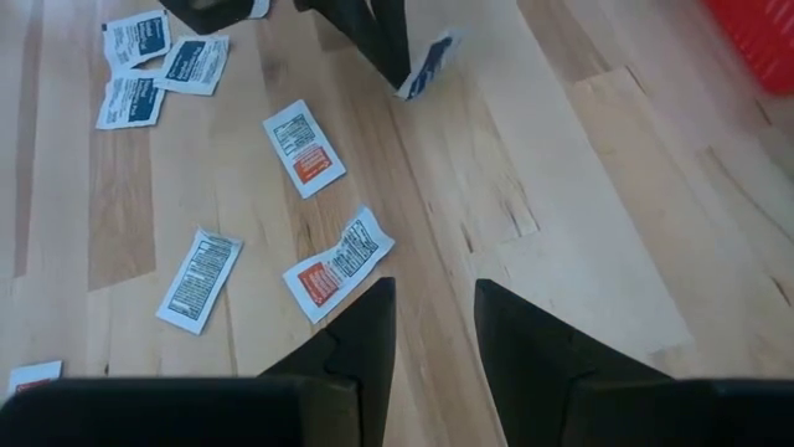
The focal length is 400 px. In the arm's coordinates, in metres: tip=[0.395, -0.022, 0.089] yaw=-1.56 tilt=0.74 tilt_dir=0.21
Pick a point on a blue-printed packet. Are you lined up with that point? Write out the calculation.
Blue-printed packet: at (133, 97)
Where the gripper would land if lowered straight down: (453, 332)
Offset right in the picture ≈ -0.222 m
Offset up in the picture ≈ 0.167 m
Picture right, in the arm's axes = (cos(yaw), sin(yaw)) = (cos(-1.56), sin(-1.56)) = (0.011, -1.000)
Picture up, in the arm's axes = (-sin(yaw), cos(yaw)) = (1.000, 0.011)
Move = offset right * picture right + offset up * picture up = -0.222 * (0.011, -1.000) + 0.167 * (1.000, 0.011) = (0.165, 0.224) m
New position = tip + move = (0.395, -0.022) + (0.165, 0.224) = (0.560, 0.202) m
Length of the move = sqrt(0.165^2 + 0.224^2) = 0.278 m
Lined up (within 0.02 m)? 0.278 >= 0.02, so no
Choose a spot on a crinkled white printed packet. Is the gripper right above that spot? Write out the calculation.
Crinkled white printed packet: at (137, 35)
Where the gripper would land if lowered straight down: (453, 332)
Offset right in the picture ≈ -0.234 m
Offset up in the picture ≈ 0.227 m
Picture right, in the arm's axes = (cos(yaw), sin(yaw)) = (cos(-1.56), sin(-1.56)) = (0.011, -1.000)
Picture up, in the arm's axes = (-sin(yaw), cos(yaw)) = (1.000, 0.011)
Move = offset right * picture right + offset up * picture up = -0.234 * (0.011, -1.000) + 0.227 * (1.000, 0.011) = (0.224, 0.236) m
New position = tip + move = (0.395, -0.022) + (0.224, 0.236) = (0.619, 0.214) m
Length of the move = sqrt(0.224^2 + 0.236^2) = 0.325 m
Lined up (within 0.02 m)? 0.325 >= 0.02, so no
